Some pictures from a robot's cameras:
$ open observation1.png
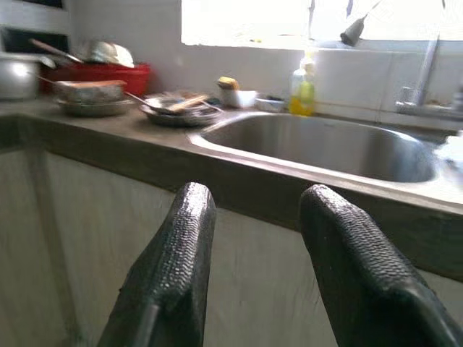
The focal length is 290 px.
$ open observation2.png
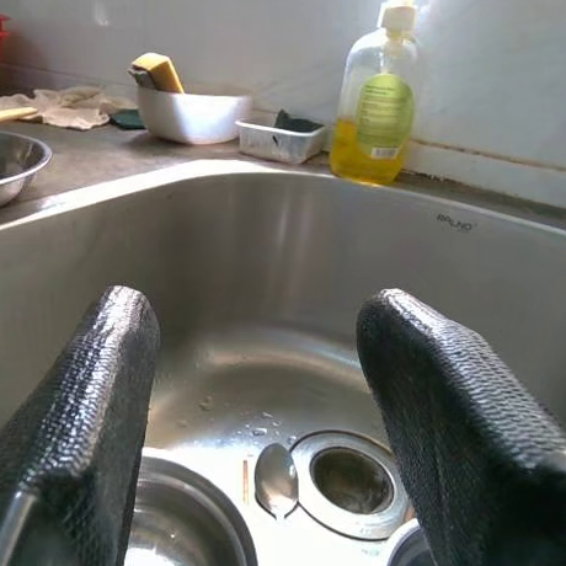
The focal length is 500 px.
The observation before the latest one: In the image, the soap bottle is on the right.
